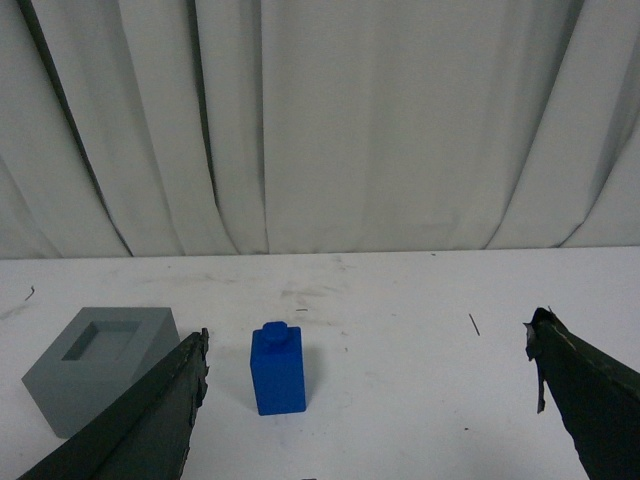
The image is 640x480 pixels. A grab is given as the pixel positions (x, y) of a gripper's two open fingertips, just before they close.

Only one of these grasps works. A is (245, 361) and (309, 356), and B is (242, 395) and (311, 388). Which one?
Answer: A

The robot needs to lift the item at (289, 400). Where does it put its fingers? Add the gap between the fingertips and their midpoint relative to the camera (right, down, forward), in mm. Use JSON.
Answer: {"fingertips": [[241, 358], [313, 355]], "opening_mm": 66, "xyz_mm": [-39, 102, 363]}

